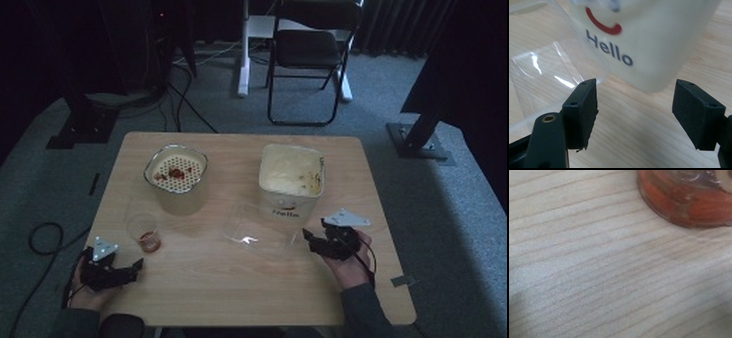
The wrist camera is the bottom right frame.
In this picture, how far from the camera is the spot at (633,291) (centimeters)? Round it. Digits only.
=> 13
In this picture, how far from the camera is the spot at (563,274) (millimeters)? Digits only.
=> 125
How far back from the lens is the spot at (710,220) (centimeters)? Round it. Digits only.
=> 13
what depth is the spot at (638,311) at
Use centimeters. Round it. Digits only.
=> 12
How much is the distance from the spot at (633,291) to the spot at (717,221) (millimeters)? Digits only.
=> 48
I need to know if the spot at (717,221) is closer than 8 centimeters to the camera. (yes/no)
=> No.
